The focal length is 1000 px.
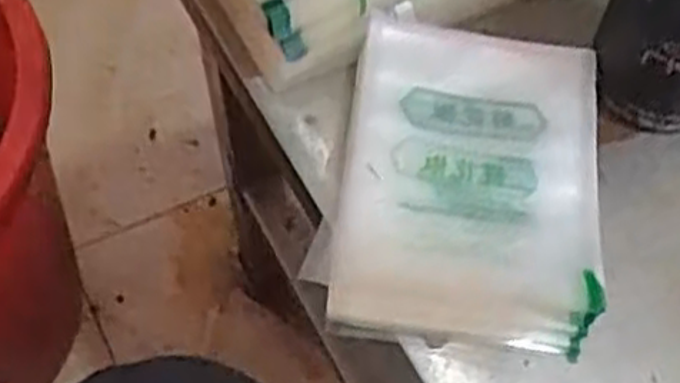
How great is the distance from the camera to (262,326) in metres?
0.901

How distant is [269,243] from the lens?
0.794m

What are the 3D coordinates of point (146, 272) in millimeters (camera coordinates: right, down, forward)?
(-188, 79, 980)

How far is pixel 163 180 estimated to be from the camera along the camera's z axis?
103.2 centimetres

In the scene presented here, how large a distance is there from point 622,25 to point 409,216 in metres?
0.144

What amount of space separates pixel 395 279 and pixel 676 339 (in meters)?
0.125

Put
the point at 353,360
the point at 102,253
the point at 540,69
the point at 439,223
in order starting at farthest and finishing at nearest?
the point at 102,253, the point at 353,360, the point at 540,69, the point at 439,223

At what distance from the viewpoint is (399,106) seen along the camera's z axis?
0.475 metres

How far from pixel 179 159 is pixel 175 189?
34 millimetres

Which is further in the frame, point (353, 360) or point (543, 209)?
point (353, 360)

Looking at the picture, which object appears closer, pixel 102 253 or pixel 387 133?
pixel 387 133

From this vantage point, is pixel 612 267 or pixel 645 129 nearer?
pixel 612 267

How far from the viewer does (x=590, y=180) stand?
17.60 inches

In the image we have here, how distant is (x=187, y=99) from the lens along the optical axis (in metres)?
1.031

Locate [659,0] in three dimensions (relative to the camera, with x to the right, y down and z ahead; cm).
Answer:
(14.0, -8.4, 44.1)

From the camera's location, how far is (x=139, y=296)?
37.77 inches

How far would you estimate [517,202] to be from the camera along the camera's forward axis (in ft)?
1.462

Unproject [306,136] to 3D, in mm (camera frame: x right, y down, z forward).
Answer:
(-16, -26, 470)

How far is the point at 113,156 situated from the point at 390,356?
50.6cm

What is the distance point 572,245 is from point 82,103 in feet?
2.420

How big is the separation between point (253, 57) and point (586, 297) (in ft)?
0.624

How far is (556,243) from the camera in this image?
16.94 inches

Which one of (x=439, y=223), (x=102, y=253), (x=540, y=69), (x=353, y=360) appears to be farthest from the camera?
(x=102, y=253)
